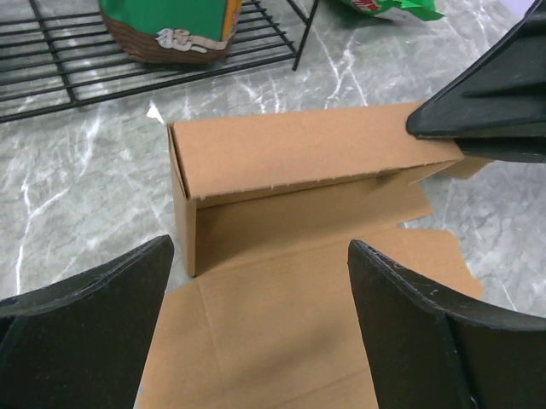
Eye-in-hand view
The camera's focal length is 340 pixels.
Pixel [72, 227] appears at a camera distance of 22.6 cm.
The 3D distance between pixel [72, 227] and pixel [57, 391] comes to 17.7 cm.
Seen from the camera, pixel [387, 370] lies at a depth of 9.9 cm.
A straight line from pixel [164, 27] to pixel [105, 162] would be 11.5 cm long.
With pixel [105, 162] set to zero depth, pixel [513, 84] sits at -7.4 cm.
